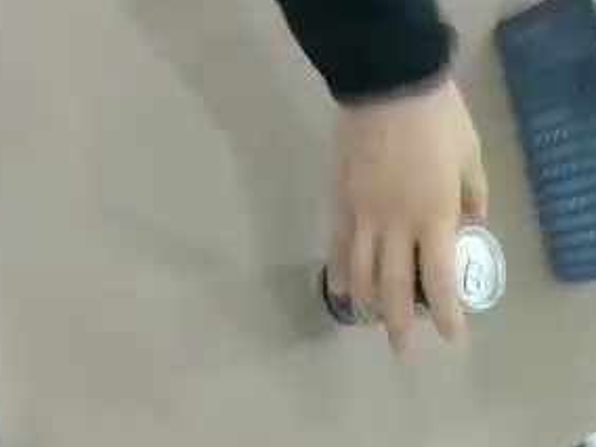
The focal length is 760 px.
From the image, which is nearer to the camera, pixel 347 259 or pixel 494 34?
pixel 347 259

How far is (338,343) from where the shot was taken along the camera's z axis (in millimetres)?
575

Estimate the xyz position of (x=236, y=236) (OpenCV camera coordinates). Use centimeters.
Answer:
(-4.4, 0.8, 54.0)

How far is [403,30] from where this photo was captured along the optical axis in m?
0.419

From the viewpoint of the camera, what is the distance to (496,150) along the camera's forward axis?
718mm

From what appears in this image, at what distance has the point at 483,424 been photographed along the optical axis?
653mm

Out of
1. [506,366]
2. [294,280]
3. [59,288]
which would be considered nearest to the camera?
[59,288]

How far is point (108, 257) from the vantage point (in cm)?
48.4

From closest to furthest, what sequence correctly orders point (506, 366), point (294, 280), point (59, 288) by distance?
point (59, 288), point (294, 280), point (506, 366)

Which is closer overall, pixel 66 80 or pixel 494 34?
pixel 66 80

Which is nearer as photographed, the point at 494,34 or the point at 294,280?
the point at 294,280

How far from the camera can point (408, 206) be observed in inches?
17.46

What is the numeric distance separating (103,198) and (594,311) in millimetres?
544

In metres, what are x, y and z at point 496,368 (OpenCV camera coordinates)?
(0.182, 0.131, 0.673)

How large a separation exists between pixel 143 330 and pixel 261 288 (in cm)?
9.6

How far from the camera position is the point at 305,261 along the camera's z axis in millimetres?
571

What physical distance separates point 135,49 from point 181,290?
0.560 feet

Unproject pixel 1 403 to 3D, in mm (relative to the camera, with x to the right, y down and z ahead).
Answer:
(-180, 102, 426)

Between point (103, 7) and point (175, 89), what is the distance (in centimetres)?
7.8

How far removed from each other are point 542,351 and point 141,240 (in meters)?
0.423

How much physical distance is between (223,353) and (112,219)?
120 mm

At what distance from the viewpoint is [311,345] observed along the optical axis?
562 mm

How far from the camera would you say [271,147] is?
570mm
